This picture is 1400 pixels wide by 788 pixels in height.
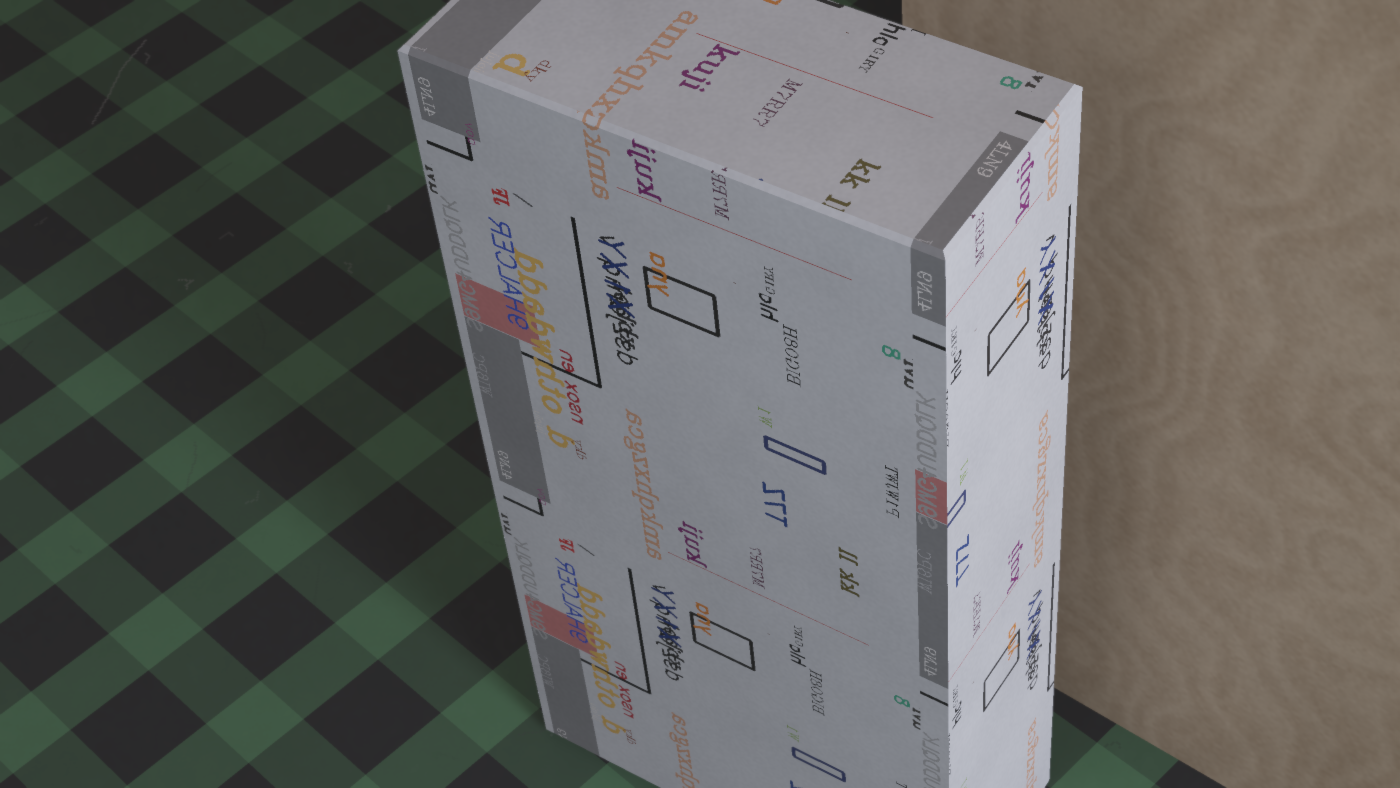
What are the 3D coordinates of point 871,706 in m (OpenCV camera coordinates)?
(0.027, 0.049, 0.386)

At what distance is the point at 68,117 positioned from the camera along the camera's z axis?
1.937 feet

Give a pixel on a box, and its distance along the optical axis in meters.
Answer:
[765, 377], 0.341 meters

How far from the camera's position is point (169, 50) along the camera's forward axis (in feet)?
1.983

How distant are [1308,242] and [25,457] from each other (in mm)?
290

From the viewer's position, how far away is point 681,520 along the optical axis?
38.0 centimetres

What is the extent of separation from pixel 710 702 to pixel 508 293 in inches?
3.53

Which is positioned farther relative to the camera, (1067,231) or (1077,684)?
(1077,684)

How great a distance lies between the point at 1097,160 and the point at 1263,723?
11.7 cm

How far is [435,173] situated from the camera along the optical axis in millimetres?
353

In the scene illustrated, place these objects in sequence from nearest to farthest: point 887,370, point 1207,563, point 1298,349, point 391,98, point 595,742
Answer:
1. point 887,370
2. point 1298,349
3. point 1207,563
4. point 595,742
5. point 391,98

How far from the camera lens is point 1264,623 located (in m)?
0.402

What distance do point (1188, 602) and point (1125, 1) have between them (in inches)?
4.76

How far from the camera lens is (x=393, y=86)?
589 mm

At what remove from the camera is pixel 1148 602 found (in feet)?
1.377

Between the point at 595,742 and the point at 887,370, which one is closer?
the point at 887,370

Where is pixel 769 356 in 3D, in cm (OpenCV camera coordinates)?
(1.0, -0.5, 33.7)

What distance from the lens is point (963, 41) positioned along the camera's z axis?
360 mm
